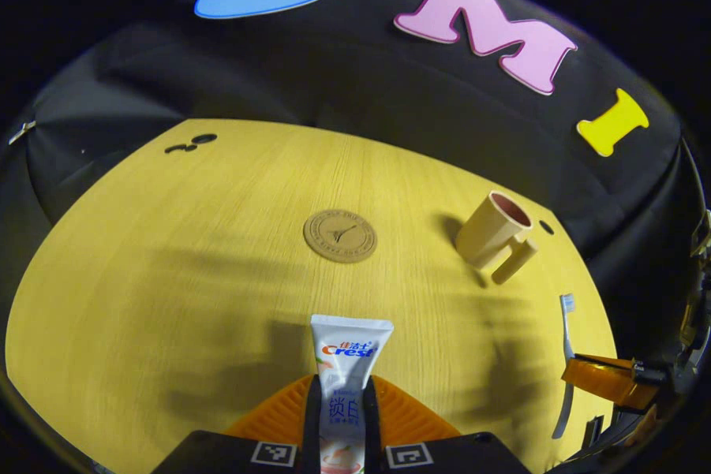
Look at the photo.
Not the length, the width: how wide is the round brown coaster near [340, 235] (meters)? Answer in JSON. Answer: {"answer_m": 0.09}
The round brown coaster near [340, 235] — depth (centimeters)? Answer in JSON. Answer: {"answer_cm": 30}
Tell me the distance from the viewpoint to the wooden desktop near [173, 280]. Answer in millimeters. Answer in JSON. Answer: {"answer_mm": 208}
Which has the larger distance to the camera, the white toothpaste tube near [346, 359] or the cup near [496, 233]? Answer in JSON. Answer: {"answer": "cup"}
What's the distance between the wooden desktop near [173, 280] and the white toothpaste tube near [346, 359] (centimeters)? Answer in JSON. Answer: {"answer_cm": 20}
